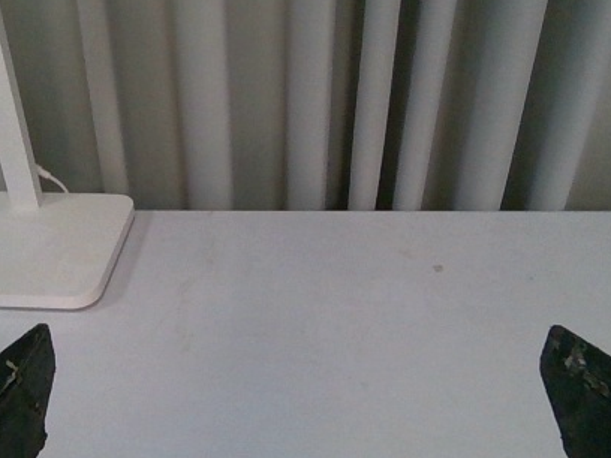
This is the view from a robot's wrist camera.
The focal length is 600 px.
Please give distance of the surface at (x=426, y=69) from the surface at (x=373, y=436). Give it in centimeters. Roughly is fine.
32 centimeters.
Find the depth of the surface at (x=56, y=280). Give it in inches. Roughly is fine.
18 inches.
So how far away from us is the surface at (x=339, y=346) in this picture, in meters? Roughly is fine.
0.43 meters.
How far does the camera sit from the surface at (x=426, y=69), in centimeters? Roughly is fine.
53 centimeters.
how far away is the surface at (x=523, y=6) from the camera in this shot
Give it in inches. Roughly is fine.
20 inches.
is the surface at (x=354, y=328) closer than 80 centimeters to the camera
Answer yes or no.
Yes.
